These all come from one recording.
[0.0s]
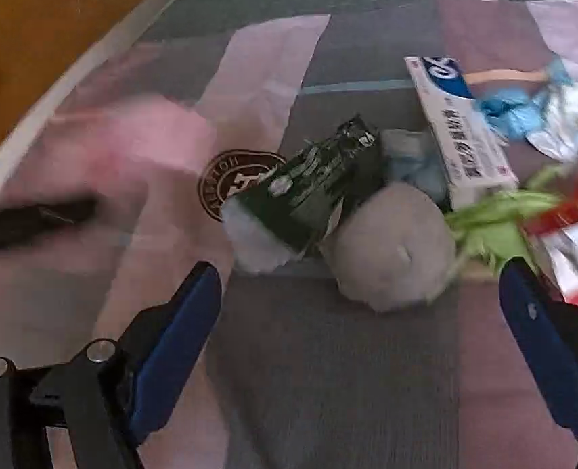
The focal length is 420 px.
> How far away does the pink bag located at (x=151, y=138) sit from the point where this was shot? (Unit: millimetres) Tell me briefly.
Depth: 210 mm.
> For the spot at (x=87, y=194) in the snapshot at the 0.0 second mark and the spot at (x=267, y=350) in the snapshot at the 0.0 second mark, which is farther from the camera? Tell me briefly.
My answer is the spot at (x=267, y=350) in the snapshot at the 0.0 second mark.
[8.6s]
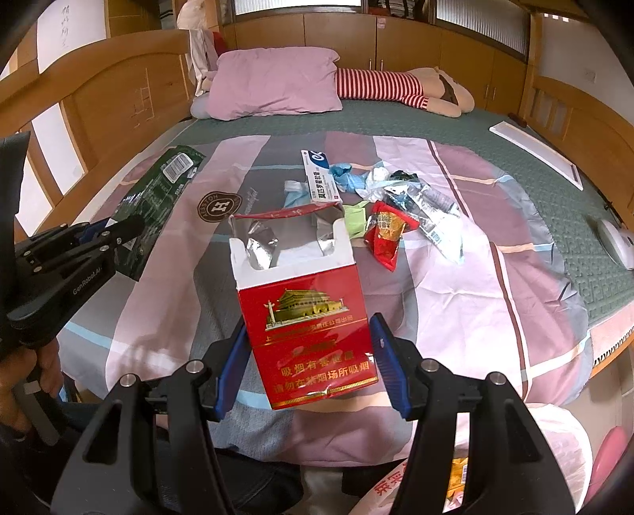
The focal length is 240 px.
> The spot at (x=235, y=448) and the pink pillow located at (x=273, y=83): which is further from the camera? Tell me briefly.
The pink pillow located at (x=273, y=83) is more distant.
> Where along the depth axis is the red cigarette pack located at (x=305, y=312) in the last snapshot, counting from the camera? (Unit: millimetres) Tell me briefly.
It's roughly 103 mm from the lens.
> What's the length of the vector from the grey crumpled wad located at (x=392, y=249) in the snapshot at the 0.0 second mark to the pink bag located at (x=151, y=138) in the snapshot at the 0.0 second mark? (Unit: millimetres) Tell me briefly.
137 mm or so.
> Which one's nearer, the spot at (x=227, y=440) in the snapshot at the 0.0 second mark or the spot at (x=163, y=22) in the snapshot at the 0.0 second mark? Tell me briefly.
Should be the spot at (x=227, y=440) in the snapshot at the 0.0 second mark.
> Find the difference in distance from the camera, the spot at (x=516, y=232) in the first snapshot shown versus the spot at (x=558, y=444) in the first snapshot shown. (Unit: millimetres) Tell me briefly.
Close to 46 mm.
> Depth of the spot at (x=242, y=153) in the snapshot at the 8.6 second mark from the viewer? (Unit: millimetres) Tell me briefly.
Somewhere near 526 mm.
